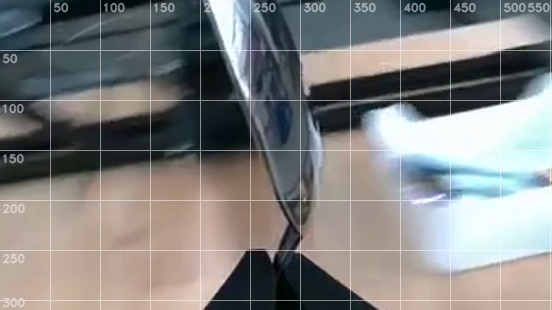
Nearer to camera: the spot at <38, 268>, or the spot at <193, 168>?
Should be the spot at <38, 268>.

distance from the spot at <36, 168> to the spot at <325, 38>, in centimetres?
Around 206.9 centimetres.

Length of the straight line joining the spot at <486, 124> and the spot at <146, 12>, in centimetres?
Roughly 60.7 centimetres.

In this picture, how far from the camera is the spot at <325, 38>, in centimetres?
253.6 centimetres, roughly.

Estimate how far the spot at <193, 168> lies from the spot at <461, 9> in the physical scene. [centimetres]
230.1 centimetres or so.

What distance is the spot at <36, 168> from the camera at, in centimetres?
Roughly 60.1 centimetres.

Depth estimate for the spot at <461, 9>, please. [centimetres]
About 258.8 centimetres from the camera.

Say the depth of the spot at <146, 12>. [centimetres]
Its depth is about 91.5 centimetres.

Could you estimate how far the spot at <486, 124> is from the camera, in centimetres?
The camera is 52.0 centimetres from the spot at <486, 124>.

